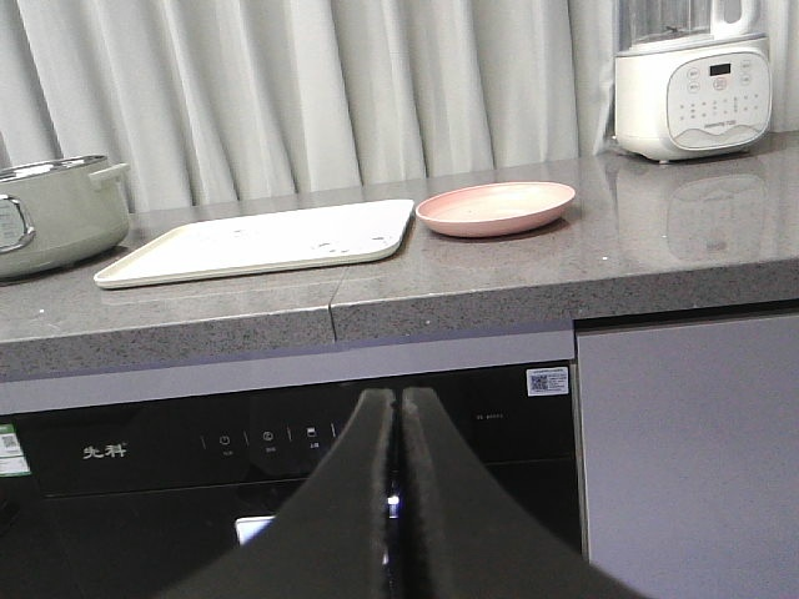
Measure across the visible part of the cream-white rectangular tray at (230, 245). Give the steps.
Real size ≈ 37.7 cm
Endpoints: (120, 258), (405, 227)
Size in pixels = √((405 − 120)² + (258 − 227)²) = 287 px
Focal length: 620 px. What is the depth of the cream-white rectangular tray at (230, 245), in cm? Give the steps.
Distance from the camera = focal length × real size ÷ size in pixels = 620 × 37.7 ÷ 287 = 81.4 cm
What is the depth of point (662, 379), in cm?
59.9
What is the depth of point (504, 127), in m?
1.160
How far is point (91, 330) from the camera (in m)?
0.626
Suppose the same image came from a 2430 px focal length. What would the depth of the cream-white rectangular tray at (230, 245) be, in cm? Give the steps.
Distance from the camera = focal length × real size ÷ size in pixels = 2430 × 37.7 ÷ 287 = 319.2 cm
